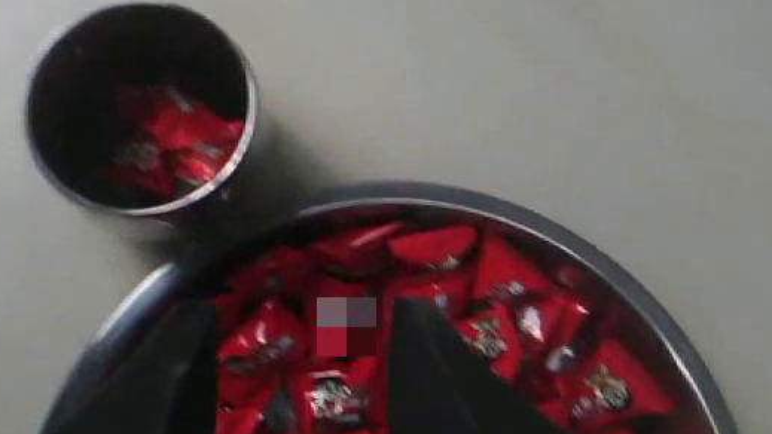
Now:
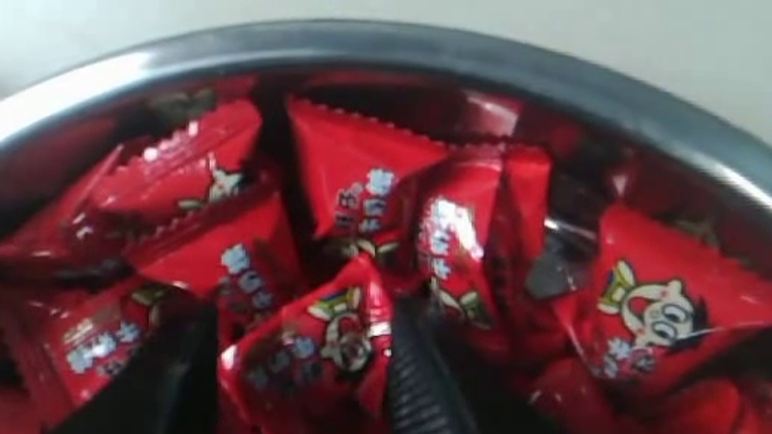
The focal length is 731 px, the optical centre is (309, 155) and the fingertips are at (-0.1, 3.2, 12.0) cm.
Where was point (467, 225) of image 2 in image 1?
[539, 321]
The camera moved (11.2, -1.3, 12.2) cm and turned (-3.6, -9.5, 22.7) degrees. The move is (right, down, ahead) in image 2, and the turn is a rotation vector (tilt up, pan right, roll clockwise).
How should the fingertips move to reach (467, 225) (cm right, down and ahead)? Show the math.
Match in image 1: (539, 321)
Lens distortion: small
With the camera's turn undone = (539, 321) rotated by (3.6, 9.5, -22.7) degrees = (717, 152)
Shift in x = 717 − 467 = 250 px
Pixels from centre = 717 − 309 = 408 px
Depth = (focal length × move right − pixels from centre × move ahead) ÷ shift = (731 × 11.2 − 408 × 12.2) ÷ 250 = (8187.2 − 4977.6) ÷ 250 = 3209.6 ÷ 250 = 12.8 cm
Right of the camera = (x − centre x) × depth ÷ focal length = (467 − 309) × 12.8 ÷ 731 = 2.8 cm
Down from the camera = (y − centre y) × depth ÷ focal length = (225 − 155) × 12.8 ÷ 731 = 1.2 cm
From the fingertips = (right, down, depth) − fingertips = (2.8, 1.2, 12.8) − (-0.1, 3.2, 12.0) = (2.9, -2.0, 0.8) cm
Would closing now pinch that exact spot? maybe
